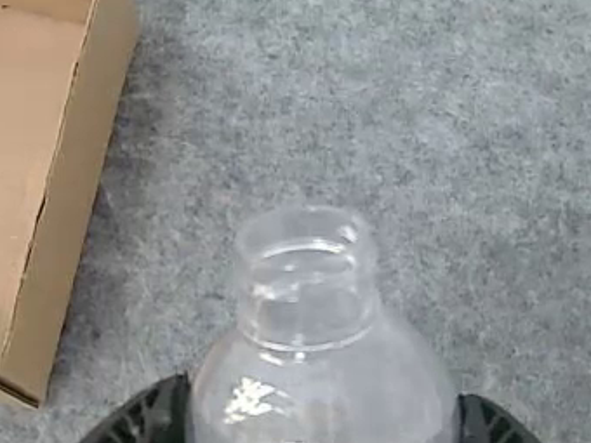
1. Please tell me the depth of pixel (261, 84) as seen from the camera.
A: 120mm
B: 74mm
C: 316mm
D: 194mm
C: 316mm
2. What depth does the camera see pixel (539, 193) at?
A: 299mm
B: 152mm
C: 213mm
A: 299mm
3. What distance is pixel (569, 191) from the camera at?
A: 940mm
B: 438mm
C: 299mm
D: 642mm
C: 299mm
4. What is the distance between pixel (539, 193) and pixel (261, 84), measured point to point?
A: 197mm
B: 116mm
B: 116mm
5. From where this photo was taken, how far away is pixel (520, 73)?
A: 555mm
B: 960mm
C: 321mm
C: 321mm
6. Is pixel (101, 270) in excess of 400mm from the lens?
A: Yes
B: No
B: No
